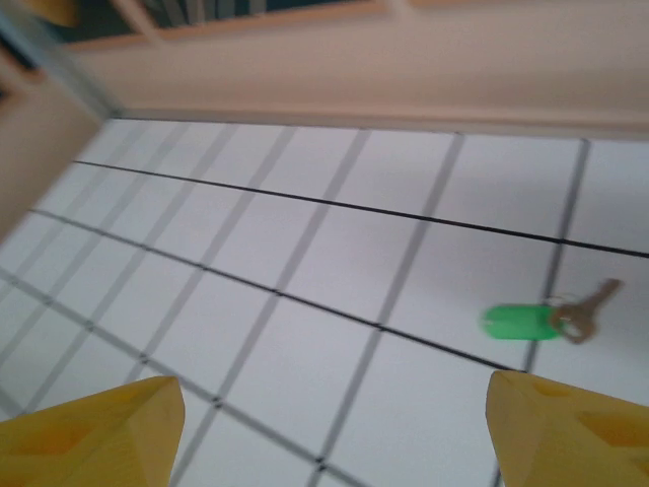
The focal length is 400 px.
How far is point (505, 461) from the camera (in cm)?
8.4
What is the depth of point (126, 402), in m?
0.076
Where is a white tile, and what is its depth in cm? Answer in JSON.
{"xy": [510, 182], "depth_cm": 32.1}
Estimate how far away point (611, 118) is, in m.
0.314
